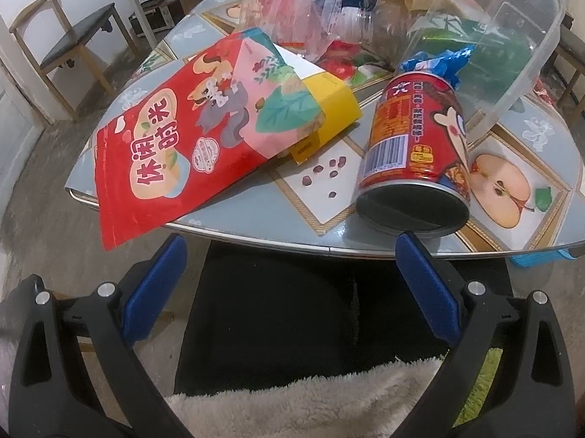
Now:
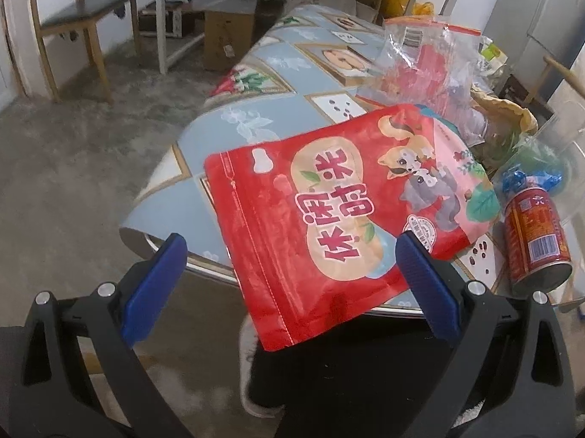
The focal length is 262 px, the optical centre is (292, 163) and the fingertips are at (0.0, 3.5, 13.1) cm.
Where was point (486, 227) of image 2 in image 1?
[299, 136]
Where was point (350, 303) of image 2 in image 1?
[149, 217]
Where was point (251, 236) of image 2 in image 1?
[106, 176]
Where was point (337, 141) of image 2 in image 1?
[163, 92]
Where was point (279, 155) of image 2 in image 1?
[132, 116]
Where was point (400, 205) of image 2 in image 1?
[196, 131]
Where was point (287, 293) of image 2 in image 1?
[116, 211]
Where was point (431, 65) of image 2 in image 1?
out of view
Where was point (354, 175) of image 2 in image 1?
[169, 115]
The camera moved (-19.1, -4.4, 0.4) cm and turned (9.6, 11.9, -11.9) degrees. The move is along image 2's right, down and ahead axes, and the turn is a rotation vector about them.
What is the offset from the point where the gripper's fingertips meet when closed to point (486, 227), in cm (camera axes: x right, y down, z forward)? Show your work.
Same point in image 1: (299, 136)
Lens distortion: too large to triangulate
Estimated depth ≈ 16.4 cm
Right of the camera ≈ 15.7 cm
Down from the camera ≈ 5.1 cm
Offset = (right, down, depth) - fingertips = (15.7, 5.1, 16.4) - (0.0, 3.5, 13.1) = (15.7, 1.6, 3.3) cm
Between the fingers? no
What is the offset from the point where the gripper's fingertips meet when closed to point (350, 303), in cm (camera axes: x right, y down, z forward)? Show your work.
Same point in image 1: (149, 217)
Lens distortion: too large to triangulate
Estimated depth ≈ 14.1 cm
Right of the camera ≈ 3.5 cm
Down from the camera ≈ 8.6 cm
Offset = (right, down, depth) - fingertips = (3.5, 8.6, 14.1) - (0.0, 3.5, 13.1) = (3.5, 5.1, 1.0) cm
Between the fingers? no
